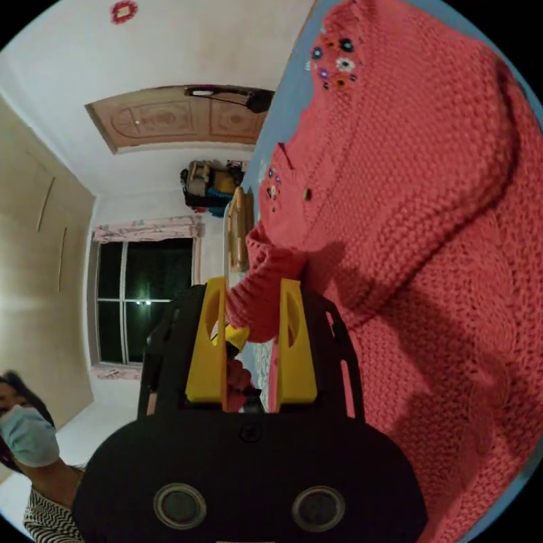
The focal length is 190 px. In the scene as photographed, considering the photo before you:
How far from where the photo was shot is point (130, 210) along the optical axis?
4.458 metres

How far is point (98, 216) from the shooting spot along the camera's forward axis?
4134 mm

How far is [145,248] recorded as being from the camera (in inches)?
198.06

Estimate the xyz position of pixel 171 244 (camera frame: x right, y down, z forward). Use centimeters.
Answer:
(-297.4, -86.5, 524.6)

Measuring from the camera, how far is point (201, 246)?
5150 millimetres

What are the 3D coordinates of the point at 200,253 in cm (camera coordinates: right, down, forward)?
(-199.0, -52.2, 514.4)

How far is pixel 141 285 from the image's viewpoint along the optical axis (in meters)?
4.920

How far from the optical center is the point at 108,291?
4.544 meters

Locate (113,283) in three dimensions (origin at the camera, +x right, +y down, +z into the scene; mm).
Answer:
(-4819, 287, 4626)

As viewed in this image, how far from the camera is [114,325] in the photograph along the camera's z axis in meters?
4.485

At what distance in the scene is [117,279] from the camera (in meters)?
4.680

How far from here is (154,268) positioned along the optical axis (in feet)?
16.663
